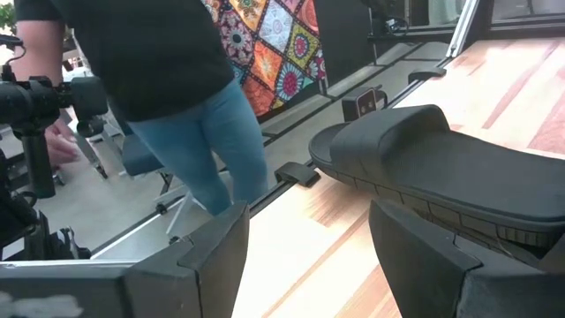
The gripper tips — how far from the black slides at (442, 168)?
175 millimetres

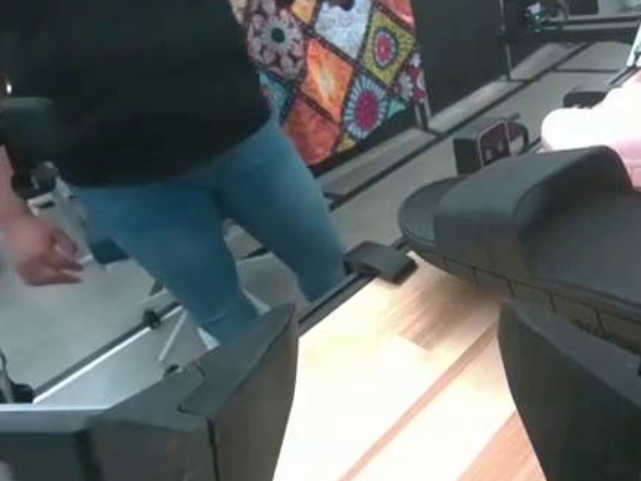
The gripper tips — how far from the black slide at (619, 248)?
178 millimetres

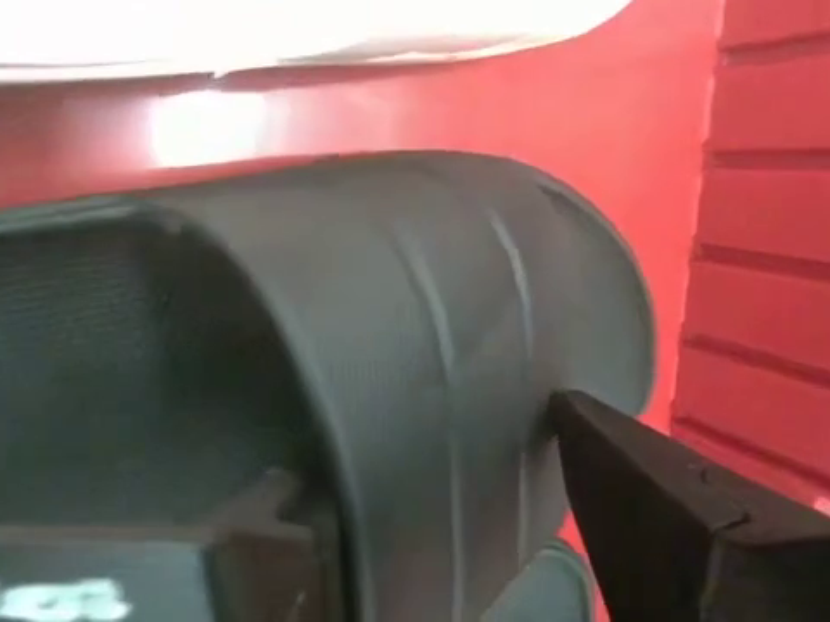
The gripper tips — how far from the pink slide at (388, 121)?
70 millimetres

